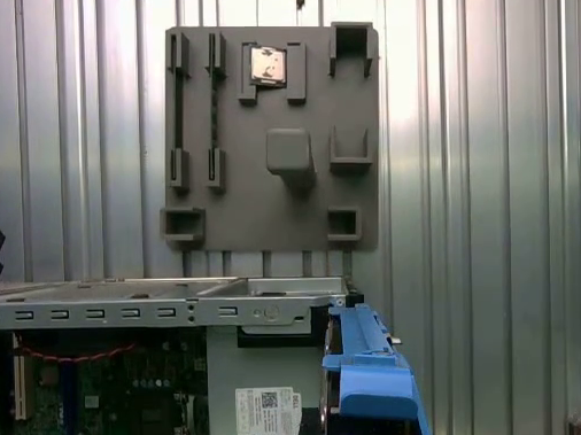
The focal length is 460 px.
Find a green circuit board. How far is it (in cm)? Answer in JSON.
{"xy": [131, 408], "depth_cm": 43.4}
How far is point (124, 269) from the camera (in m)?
0.448
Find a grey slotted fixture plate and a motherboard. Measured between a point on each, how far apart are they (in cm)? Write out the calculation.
Grey slotted fixture plate: at (271, 169), depth ≈ 30.6 cm
Motherboard: at (100, 413), depth ≈ 43.5 cm
Offset across the image ≈ 28.1 cm
Depth offset = 43.5 − 30.6 = 12.9 cm
Distance = √(offset across the image² + depth offset²) = √(28.1² + 12.9²) = 30.9 cm
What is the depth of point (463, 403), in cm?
45.3
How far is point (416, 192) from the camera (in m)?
0.450
